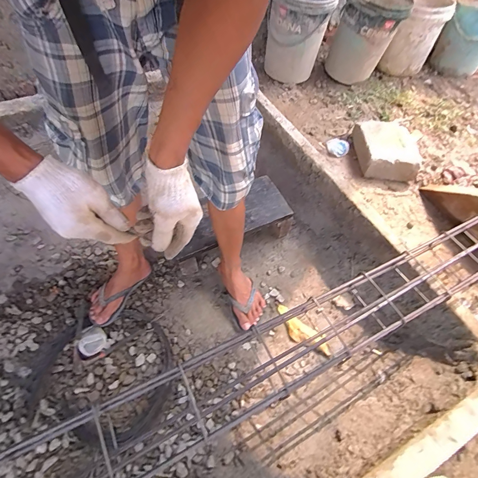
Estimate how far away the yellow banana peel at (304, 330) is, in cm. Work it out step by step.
Edge pixels: (277, 309), (331, 354)
True size ≈ 22.5 cm
Size in the image = √((331 − 277)² + (354 − 309)²) = 70 px
Focal length ≈ 290 px
Distance from the camera = focal length × true size ÷ size in the image = 290 × 22.5 ÷ 70 = 93.2 cm
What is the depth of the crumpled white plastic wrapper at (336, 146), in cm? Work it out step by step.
Edge pixels: (325, 146), (349, 146)
True size ≈ 10.6 cm
Size in the image = 349 − 325 = 24 px
Distance from the camera = focal length × true size ÷ size in the image = 290 × 10.6 ÷ 24 = 128.1 cm
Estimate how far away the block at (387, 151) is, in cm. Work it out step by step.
Edge pixels: (354, 151), (419, 151)
True size ≈ 27.0 cm
Size in the image = 419 − 354 = 65 px
Distance from the camera = focal length × true size ÷ size in the image = 290 × 27.0 ÷ 65 = 120.5 cm
